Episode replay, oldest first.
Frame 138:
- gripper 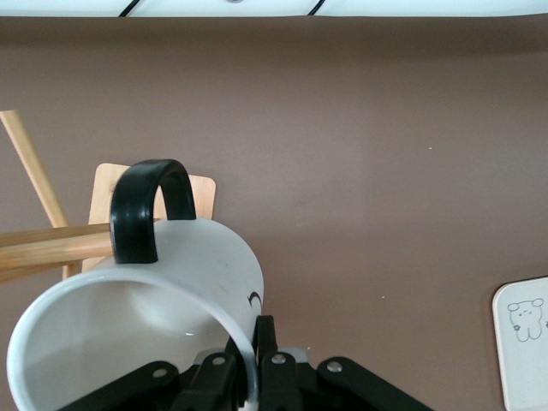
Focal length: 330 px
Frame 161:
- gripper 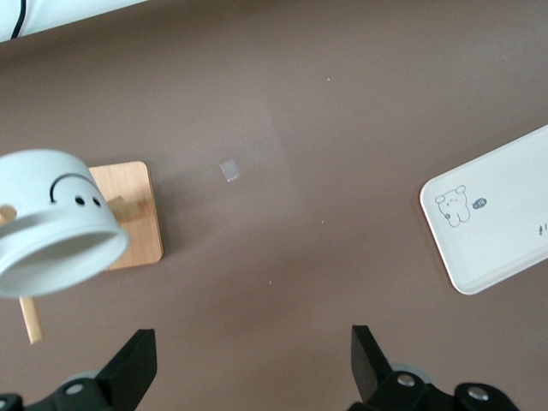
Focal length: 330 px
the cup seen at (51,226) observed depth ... 282 millimeters
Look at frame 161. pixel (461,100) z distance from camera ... 563 millimeters
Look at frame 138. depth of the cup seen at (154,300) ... 193 millimeters
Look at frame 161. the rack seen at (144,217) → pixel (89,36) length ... 287 millimeters
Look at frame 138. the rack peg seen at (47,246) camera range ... 179 millimeters
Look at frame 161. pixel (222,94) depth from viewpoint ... 523 millimeters
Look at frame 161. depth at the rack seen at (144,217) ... 514 millimeters
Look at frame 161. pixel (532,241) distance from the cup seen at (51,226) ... 724 millimeters
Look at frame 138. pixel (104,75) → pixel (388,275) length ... 491 millimeters
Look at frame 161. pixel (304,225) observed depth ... 548 millimeters
